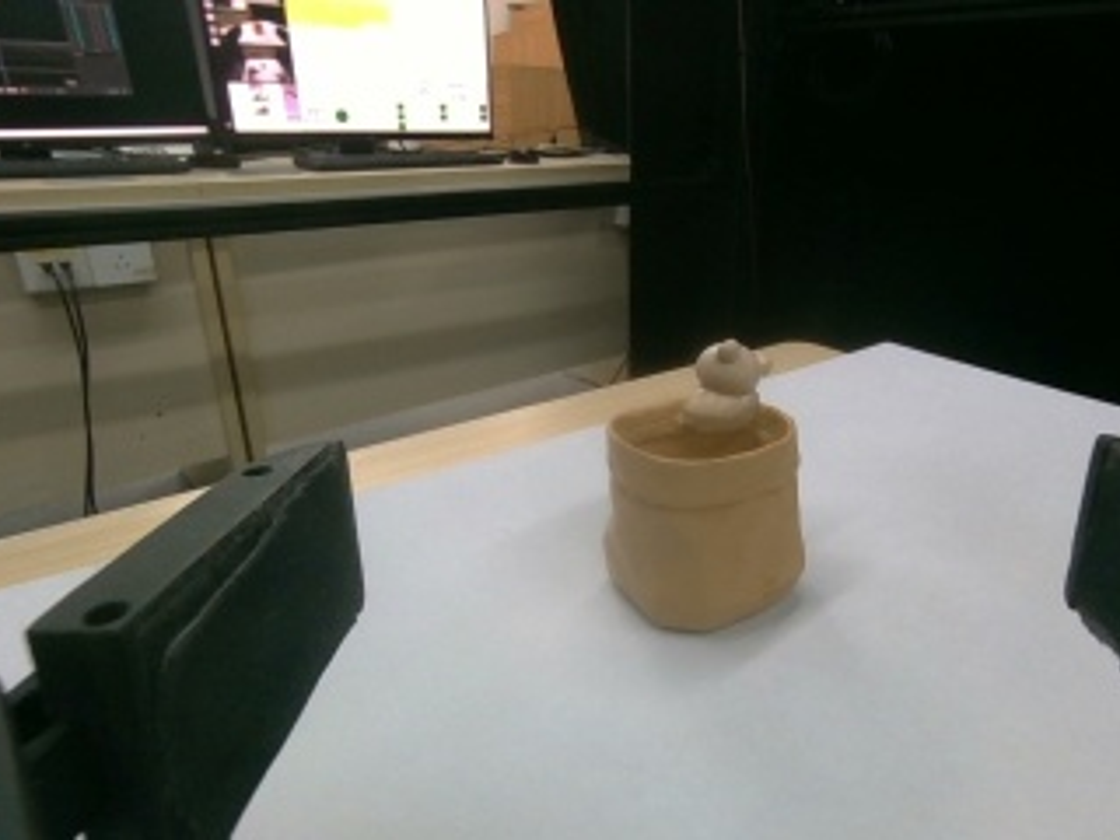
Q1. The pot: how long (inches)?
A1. The length of the pot is about 4.5 inches.

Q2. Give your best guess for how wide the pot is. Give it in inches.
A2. The breadth of the pot is about 2.9 inches.

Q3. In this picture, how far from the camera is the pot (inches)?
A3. The distance between the lens and the pot is 10.9 inches.

